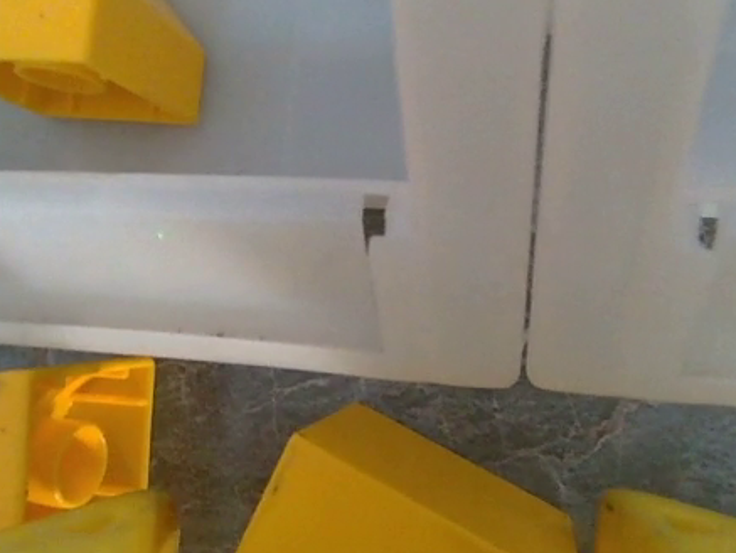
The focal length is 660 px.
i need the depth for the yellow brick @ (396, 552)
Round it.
The range from the camera to the yellow brick @ (396, 552) is 8cm.
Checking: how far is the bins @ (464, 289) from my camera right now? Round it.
The bins @ (464, 289) sits 6cm from the camera.
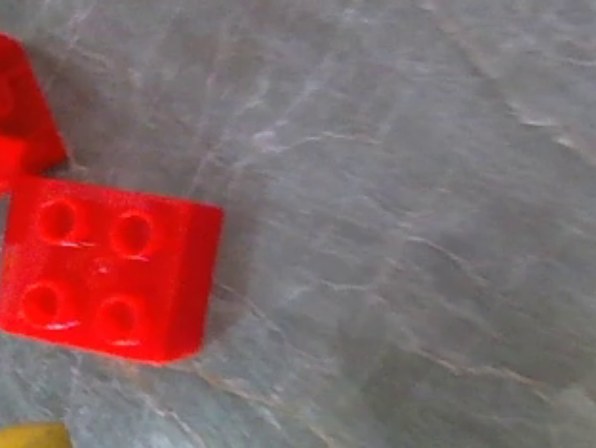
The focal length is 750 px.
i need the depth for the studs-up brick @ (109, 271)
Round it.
The range from the camera to the studs-up brick @ (109, 271) is 15cm.
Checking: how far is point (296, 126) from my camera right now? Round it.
Point (296, 126) sits 16cm from the camera.
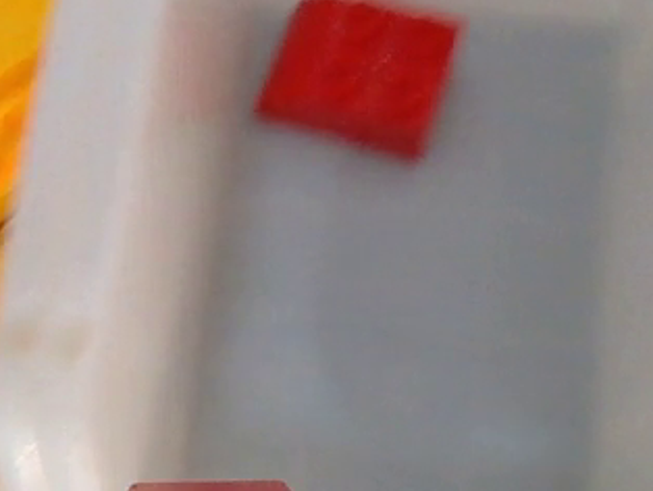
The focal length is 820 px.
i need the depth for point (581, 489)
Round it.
The range from the camera to point (581, 489) is 20cm.
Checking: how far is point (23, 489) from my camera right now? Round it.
Point (23, 489) sits 14cm from the camera.
